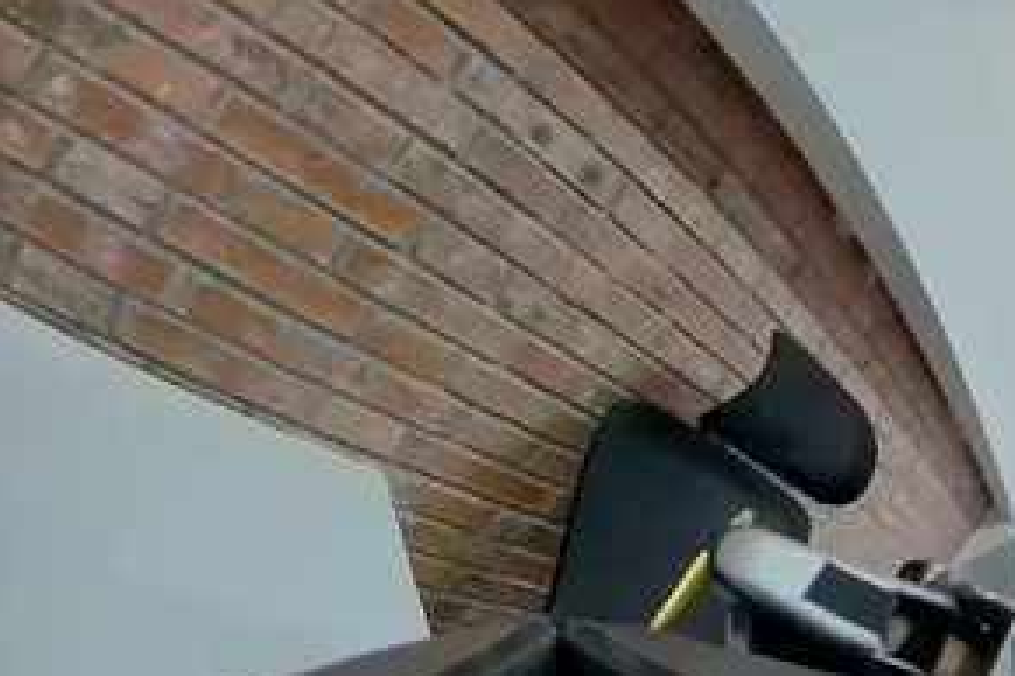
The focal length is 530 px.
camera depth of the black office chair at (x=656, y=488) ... 71.9 cm
